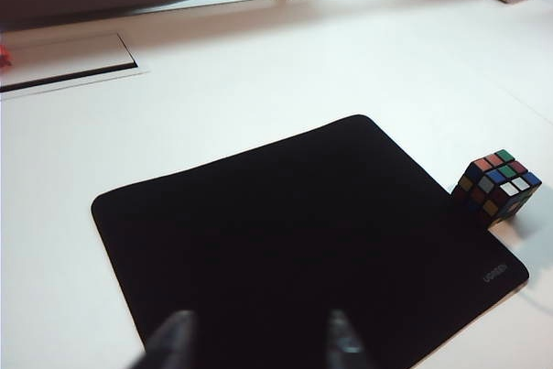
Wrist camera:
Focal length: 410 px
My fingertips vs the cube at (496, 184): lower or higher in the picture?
lower
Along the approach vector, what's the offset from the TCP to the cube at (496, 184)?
about 31.7 cm
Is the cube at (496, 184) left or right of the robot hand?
right
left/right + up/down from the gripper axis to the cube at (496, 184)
21.5 cm to the right, 15.7 cm down
